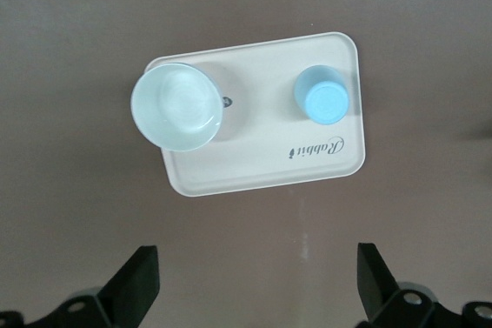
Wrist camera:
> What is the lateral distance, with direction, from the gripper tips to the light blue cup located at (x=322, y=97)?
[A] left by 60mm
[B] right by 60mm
B
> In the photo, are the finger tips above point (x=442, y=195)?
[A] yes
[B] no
B
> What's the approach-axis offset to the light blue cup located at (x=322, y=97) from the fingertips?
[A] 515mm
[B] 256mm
B
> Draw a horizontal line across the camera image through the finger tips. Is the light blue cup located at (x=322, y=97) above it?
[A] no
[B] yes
B
